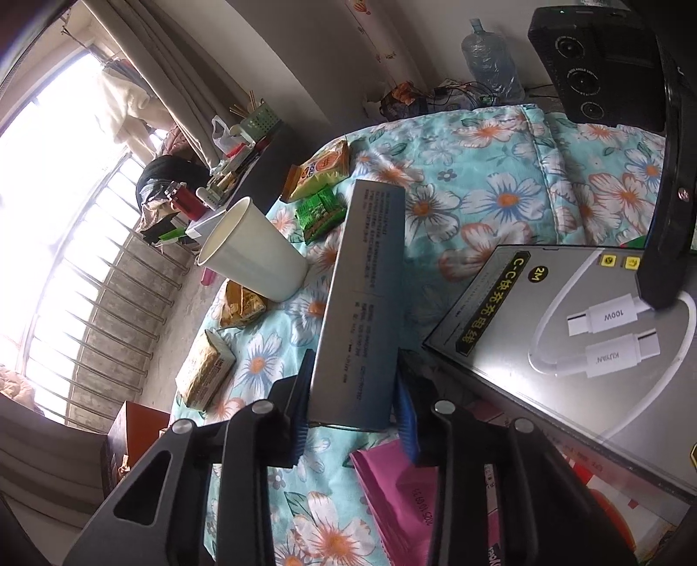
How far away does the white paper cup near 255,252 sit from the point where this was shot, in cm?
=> Roughly 20.2 cm from the viewpoint.
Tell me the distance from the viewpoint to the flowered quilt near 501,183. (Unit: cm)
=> Estimated at 18.2 cm.
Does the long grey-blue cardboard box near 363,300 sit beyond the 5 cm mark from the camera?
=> yes
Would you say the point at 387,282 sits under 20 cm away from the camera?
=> yes
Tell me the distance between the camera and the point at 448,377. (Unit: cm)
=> 13.4 cm from the camera.
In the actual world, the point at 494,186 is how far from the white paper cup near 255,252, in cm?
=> Around 20.2 cm.
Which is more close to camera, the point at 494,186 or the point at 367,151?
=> The point at 494,186 is closer.
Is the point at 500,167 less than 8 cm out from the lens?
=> no
